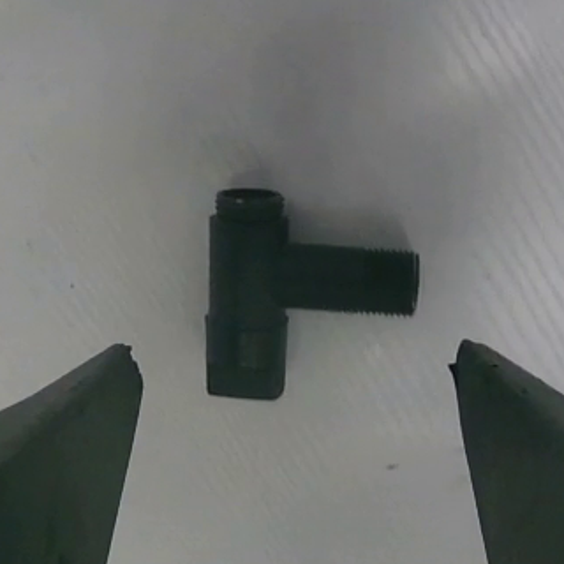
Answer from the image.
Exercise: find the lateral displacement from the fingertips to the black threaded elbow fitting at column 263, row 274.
Left: 1.0 cm
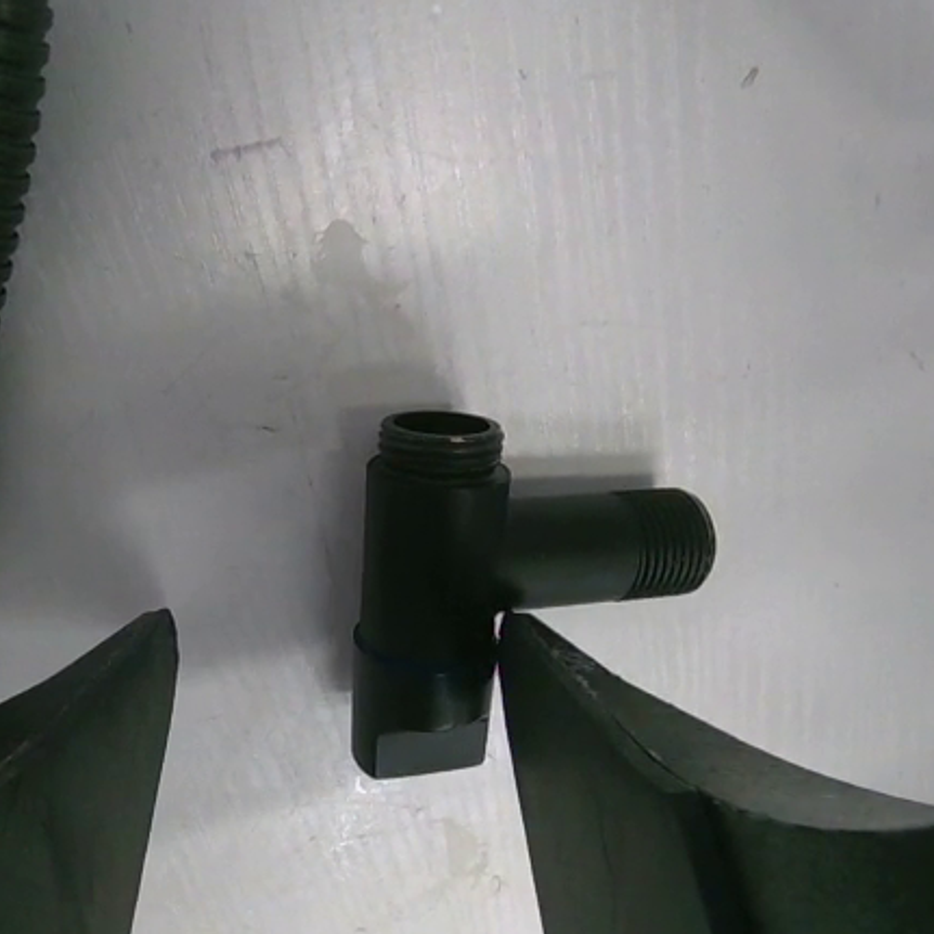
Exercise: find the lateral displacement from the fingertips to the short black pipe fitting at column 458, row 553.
Right: 1.9 cm
